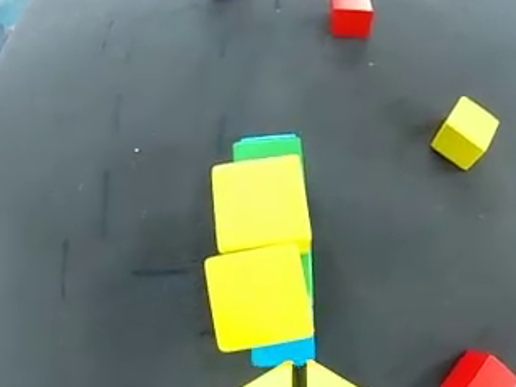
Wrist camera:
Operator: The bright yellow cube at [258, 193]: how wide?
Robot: 1.2 inches
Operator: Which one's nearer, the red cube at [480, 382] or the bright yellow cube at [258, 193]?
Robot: the bright yellow cube
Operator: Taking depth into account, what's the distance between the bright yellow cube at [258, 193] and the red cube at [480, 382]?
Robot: 5.9 inches
